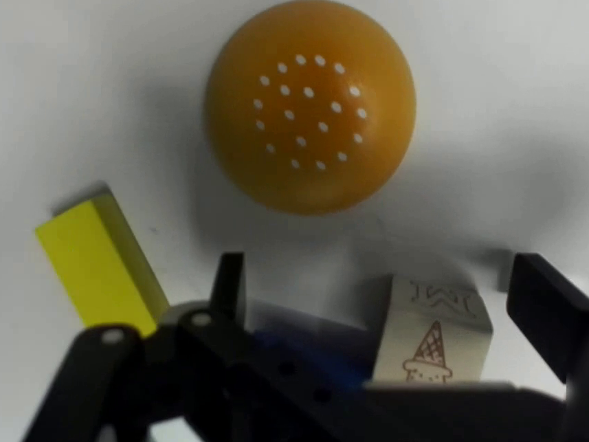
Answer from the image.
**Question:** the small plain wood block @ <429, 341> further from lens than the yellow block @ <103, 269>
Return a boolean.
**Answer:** false

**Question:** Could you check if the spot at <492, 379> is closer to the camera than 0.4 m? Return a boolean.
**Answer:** true

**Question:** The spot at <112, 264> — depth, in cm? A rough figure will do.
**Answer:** I'd say 18 cm.

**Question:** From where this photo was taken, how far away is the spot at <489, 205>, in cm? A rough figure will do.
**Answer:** The camera is 16 cm from the spot at <489, 205>.

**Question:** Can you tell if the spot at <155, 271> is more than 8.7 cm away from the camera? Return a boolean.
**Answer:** true

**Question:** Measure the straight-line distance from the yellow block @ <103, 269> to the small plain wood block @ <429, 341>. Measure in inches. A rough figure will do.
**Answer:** I get 5 in.

